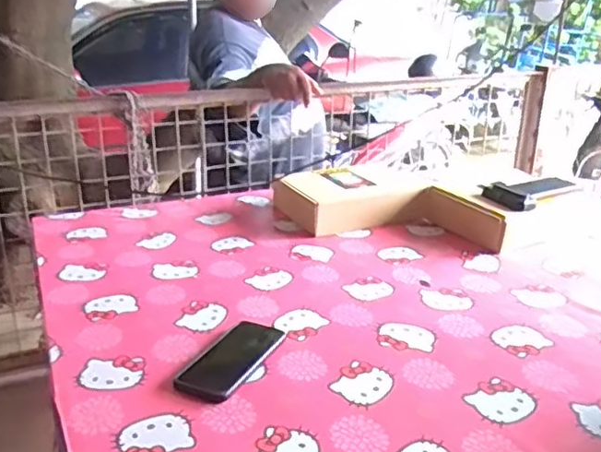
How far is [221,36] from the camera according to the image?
1.74 metres

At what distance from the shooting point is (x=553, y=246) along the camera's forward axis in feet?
3.97

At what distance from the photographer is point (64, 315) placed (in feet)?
3.05

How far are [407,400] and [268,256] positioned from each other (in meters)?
0.46

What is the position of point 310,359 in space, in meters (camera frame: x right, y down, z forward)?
(0.013, 0.177, 0.829)

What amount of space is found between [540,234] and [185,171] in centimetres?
80.6

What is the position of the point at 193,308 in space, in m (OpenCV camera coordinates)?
(-0.164, 0.126, 0.950)

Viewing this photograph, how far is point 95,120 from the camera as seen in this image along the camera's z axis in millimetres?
1337

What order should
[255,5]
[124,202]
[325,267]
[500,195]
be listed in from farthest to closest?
1. [255,5]
2. [124,202]
3. [500,195]
4. [325,267]

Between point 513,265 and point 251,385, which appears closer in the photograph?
point 251,385

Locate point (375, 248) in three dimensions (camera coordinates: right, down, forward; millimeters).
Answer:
(142, 43, 1176)

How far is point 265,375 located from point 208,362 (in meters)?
0.07

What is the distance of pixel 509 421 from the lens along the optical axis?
2.367ft

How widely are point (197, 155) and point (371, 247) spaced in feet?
1.74

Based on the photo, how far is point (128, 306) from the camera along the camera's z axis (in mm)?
961

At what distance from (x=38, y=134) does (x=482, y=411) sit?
1032mm

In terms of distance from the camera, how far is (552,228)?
1.32m

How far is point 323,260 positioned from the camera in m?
1.13

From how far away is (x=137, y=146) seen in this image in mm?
1381

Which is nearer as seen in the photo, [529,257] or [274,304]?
[274,304]

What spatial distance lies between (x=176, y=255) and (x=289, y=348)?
14.49 inches

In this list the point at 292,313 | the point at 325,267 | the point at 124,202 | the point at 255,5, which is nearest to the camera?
the point at 292,313

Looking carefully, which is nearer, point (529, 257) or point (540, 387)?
point (540, 387)
